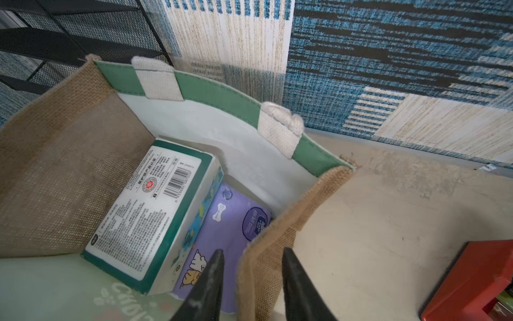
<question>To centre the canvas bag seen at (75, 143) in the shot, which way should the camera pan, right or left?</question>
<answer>left</answer>
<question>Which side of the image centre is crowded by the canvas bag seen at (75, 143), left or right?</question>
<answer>left</answer>
